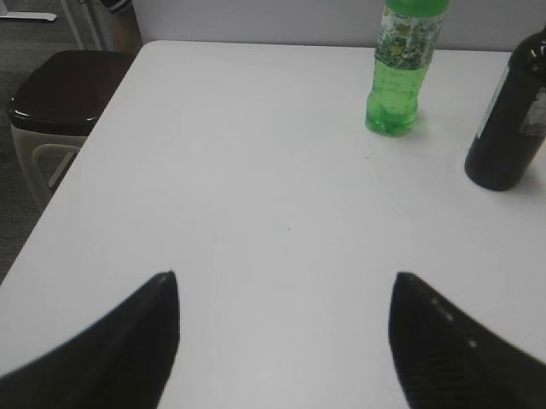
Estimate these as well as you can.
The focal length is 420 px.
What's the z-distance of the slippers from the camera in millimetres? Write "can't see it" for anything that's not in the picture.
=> can't see it
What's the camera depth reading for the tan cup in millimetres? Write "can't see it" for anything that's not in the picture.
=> can't see it
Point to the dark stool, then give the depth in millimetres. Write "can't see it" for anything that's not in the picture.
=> 60,95, 749mm
